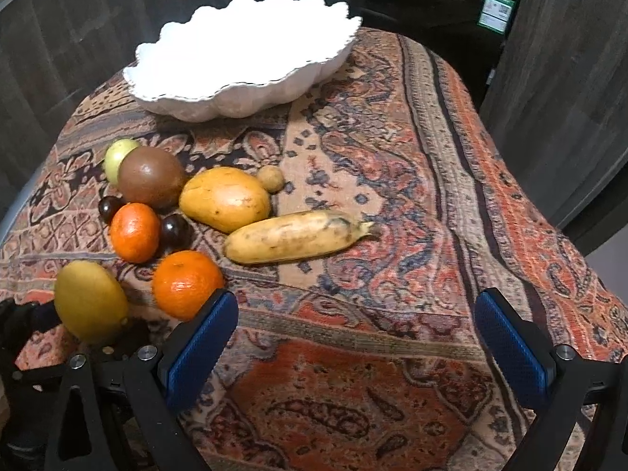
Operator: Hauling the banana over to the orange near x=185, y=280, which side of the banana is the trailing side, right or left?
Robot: Right
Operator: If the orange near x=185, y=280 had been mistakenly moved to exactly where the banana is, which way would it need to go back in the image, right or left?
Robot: Left
